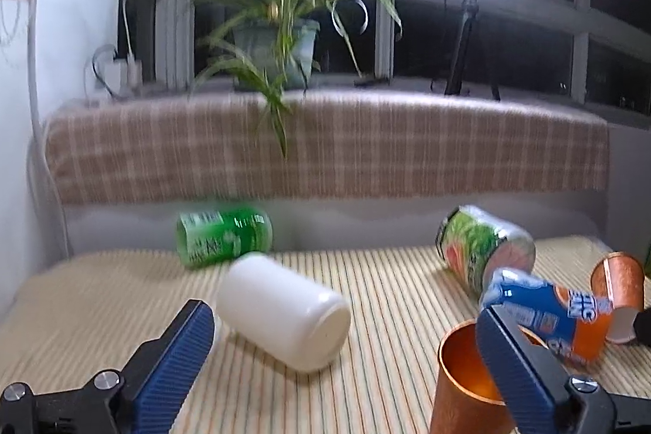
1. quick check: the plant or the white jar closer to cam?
The white jar
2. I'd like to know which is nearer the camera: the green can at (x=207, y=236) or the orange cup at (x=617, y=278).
The orange cup
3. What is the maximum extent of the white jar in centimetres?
11.3 centimeters
